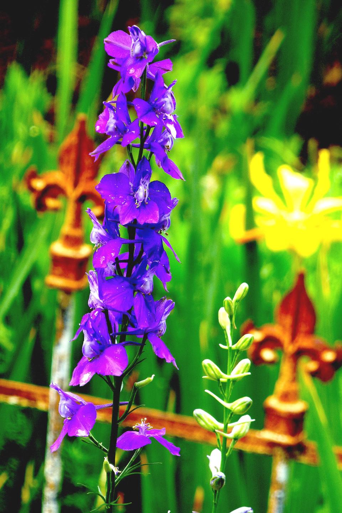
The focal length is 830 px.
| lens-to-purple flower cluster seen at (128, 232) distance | 40 cm |
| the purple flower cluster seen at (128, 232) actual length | 20 cm |
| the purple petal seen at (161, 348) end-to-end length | 2 cm |
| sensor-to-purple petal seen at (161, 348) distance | 40 cm |
